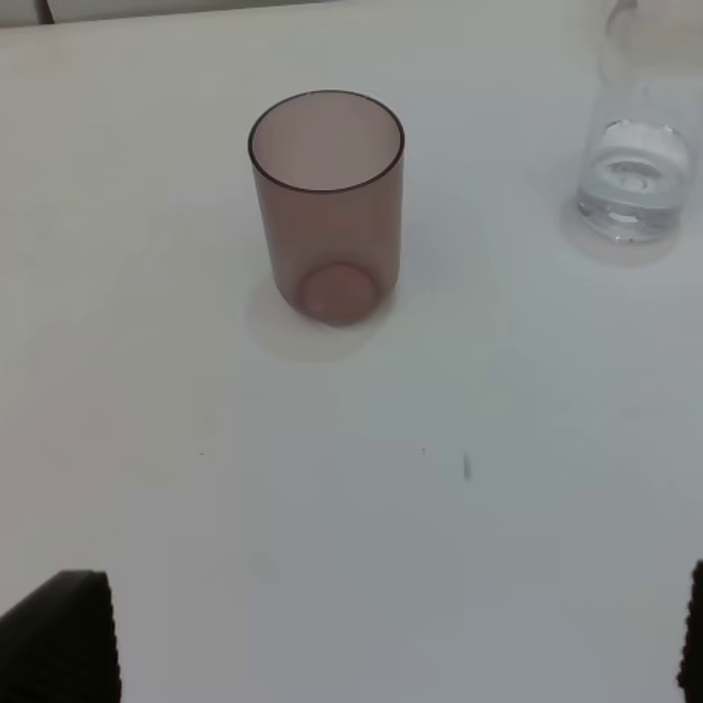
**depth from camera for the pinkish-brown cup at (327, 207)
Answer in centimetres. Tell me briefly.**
In this image, the depth of the pinkish-brown cup at (327, 207) is roughly 40.7 cm.

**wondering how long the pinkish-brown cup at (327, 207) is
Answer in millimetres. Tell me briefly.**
A ruler laid along the pinkish-brown cup at (327, 207) would read about 112 mm.

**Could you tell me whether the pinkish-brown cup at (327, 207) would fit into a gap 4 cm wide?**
No

